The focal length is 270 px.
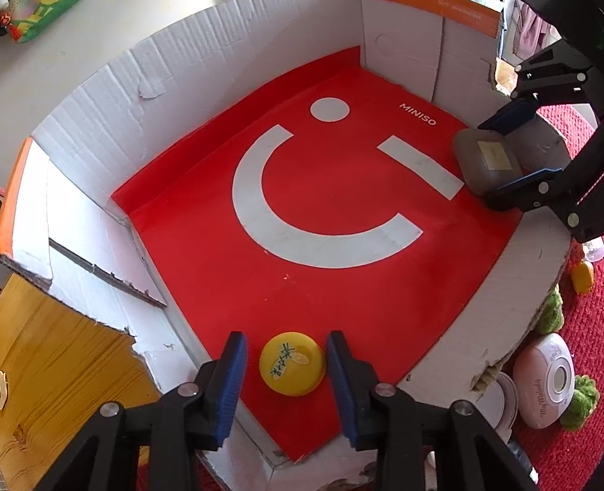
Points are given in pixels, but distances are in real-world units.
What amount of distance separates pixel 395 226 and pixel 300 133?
0.103m

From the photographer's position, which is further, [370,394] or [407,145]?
[407,145]

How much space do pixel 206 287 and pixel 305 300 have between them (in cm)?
6.3

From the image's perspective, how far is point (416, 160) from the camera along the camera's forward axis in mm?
175

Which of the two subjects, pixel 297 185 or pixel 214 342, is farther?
pixel 297 185

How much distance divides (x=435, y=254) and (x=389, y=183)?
0.055 metres

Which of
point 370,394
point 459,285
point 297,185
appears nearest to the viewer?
point 370,394

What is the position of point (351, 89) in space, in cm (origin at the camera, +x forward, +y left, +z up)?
(21.4, -4.7, 14.2)

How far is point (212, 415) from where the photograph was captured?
0.064m

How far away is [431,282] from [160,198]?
0.203 meters

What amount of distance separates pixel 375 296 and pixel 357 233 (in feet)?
0.130

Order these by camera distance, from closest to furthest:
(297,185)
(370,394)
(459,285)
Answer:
(370,394) < (459,285) < (297,185)

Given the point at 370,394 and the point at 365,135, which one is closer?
the point at 370,394

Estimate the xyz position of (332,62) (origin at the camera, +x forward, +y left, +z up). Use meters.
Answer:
(0.212, -0.032, 0.173)

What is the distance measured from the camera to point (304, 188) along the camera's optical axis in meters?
0.177

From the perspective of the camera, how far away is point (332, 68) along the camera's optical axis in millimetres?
216

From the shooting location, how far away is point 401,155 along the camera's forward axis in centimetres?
17.9

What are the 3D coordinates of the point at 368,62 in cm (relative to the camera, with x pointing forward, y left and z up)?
(21.8, -6.8, 18.3)

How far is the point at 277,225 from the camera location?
6.65 inches

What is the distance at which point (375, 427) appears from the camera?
2.42 inches

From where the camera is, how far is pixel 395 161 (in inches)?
6.96

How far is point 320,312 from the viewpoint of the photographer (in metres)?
0.144

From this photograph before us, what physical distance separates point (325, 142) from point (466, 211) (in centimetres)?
11.1
